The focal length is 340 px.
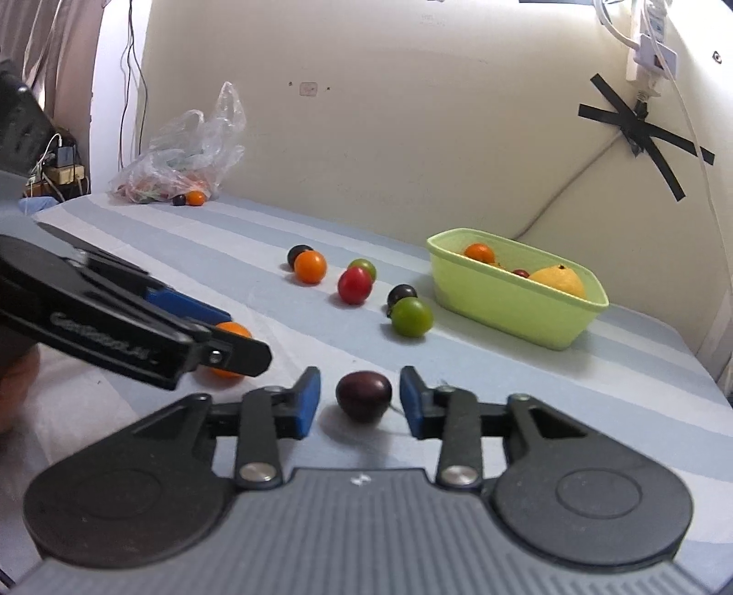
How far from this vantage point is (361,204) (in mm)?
512

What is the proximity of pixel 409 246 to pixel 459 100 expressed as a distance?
0.728ft

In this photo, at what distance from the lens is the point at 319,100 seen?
1.557ft

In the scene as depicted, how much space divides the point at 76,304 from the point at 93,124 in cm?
86.0

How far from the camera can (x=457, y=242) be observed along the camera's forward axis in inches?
14.66

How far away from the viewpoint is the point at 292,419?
0.094 metres

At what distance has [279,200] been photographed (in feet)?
1.882

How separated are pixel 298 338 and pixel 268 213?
1.159ft

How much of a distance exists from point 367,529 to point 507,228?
0.456 metres

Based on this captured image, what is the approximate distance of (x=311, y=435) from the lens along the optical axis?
0.504 ft

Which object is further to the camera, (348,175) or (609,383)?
(348,175)

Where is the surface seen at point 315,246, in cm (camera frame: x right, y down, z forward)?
(-5.3, -5.9, 40.1)

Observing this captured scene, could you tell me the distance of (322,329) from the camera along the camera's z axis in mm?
237

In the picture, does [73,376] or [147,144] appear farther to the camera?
[147,144]

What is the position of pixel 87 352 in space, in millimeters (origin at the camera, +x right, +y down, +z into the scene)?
(-85, 18, 81)

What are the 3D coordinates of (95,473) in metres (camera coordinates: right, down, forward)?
(-0.050, 0.034, 0.043)

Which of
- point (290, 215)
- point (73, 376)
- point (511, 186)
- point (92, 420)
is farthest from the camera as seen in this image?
point (290, 215)

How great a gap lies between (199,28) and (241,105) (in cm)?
26.1

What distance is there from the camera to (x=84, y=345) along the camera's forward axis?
0.080 meters

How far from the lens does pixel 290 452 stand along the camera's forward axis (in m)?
0.142

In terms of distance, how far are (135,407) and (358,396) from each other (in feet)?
0.390

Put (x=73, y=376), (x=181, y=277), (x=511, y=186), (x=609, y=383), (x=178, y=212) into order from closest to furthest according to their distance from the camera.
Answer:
1. (x=73, y=376)
2. (x=609, y=383)
3. (x=181, y=277)
4. (x=511, y=186)
5. (x=178, y=212)

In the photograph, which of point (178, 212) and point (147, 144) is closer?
point (178, 212)
